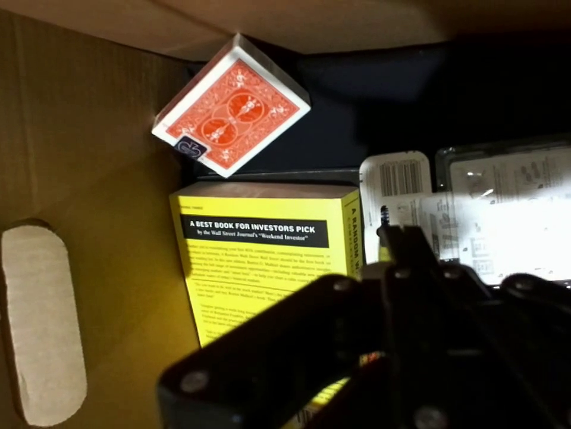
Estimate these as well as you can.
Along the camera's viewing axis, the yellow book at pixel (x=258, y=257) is 12.5 inches out.
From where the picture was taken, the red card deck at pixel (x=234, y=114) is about 11.9 inches away.
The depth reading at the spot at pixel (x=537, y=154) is 10.6 inches.
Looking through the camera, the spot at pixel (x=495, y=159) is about 10.9 inches away.
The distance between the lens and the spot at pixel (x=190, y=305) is 14.3 inches.
